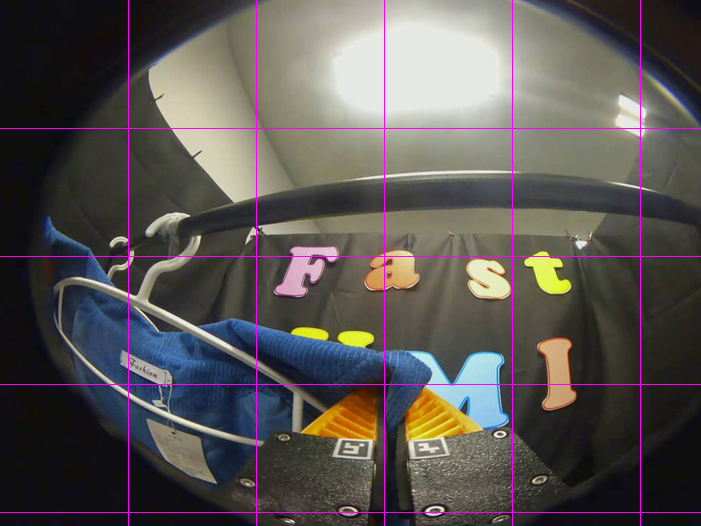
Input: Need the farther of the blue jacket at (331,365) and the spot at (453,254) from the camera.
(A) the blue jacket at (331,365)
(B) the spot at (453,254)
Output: B
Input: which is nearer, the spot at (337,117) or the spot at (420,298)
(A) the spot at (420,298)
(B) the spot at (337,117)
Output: A
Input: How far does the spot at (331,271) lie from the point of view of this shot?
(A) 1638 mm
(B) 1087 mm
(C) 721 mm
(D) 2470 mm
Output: B
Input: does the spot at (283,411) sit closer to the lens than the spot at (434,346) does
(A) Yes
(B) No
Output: A
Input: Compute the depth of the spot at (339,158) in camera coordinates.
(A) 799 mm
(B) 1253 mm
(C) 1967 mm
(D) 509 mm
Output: C
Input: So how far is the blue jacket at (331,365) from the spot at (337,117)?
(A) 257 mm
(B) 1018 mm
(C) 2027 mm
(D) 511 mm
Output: C
